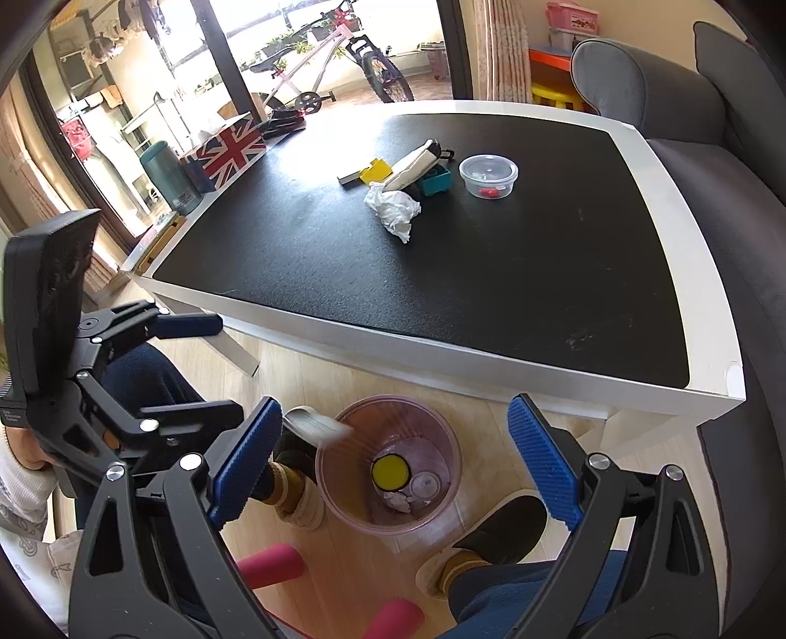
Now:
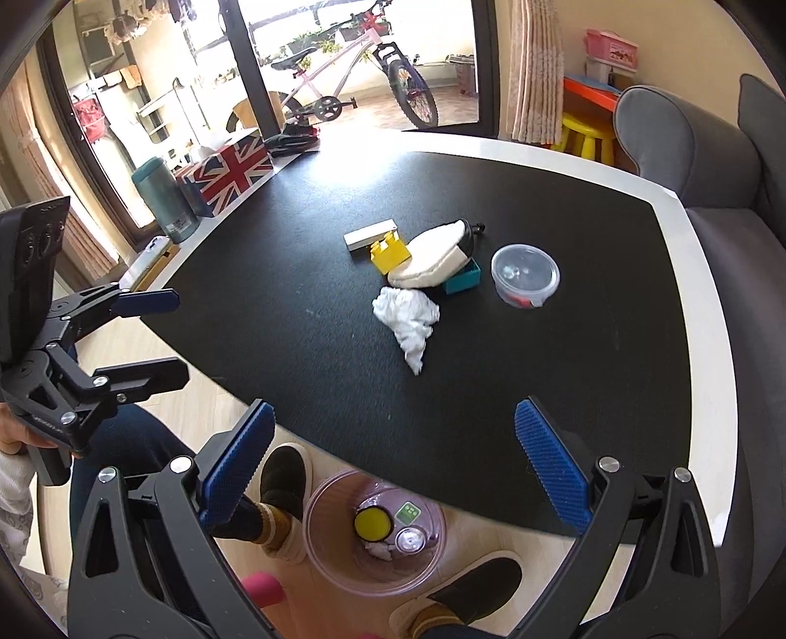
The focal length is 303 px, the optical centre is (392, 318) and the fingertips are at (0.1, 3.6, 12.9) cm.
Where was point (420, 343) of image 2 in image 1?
[405, 221]
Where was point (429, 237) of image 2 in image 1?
[406, 158]
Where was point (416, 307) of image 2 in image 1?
[400, 199]
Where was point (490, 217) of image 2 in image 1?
[459, 148]
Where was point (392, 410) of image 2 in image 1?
[388, 277]
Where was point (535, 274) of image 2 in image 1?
[497, 170]
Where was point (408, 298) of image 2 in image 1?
[392, 194]
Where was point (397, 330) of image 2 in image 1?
[385, 214]
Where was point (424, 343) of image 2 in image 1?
[409, 222]
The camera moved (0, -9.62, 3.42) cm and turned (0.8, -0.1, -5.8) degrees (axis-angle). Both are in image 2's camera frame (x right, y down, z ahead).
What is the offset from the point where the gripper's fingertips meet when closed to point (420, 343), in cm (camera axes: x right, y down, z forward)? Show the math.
Same point in image 1: (405, 221)
Lens distortion: small
Without the rotation = (405, 221) rotated by (-0.8, 0.1, 5.8) degrees = (415, 227)
Disparity in y = 227 − 343 = -116 px
Pixels from centre = 227 − 318 = -91 px
Depth = (focal length × move down − pixels from centre × move ahead) ÷ disparity = (303 × (-9.62) − (-91) × 3.42) ÷ (-116) = (-2914.86 − (-311.22)) ÷ (-116) = -2603.64 ÷ (-116) = 22.4 cm
Right of the camera = (x − centre x) × depth ÷ focal length = (420 − 392) × 22.4 ÷ 303 = 2.1 cm
Down from the camera = (y − centre y) × depth ÷ focal length = (343 − 318) × 22.4 ÷ 303 = 1.8 cm
From the fingertips = (right, down, depth) − fingertips = (2.1, 1.8, 22.4) − (0.1, 3.6, 12.9) = (2.0, -1.8, 9.5) cm
Is that point where the fingertips would close? no
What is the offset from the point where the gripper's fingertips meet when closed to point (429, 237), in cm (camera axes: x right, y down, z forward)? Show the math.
Same point in image 1: (406, 158)
Lens distortion: too large to triangulate
Depth by eye ≈ 26.6 cm
Right of the camera ≈ 3.3 cm
Down from the camera ≈ -7.3 cm
From the fingertips = (right, down, depth) − fingertips = (3.3, -7.3, 26.6) − (0.1, 3.6, 12.9) = (3.2, -10.9, 13.7) cm
Is that point where the fingertips would close? no
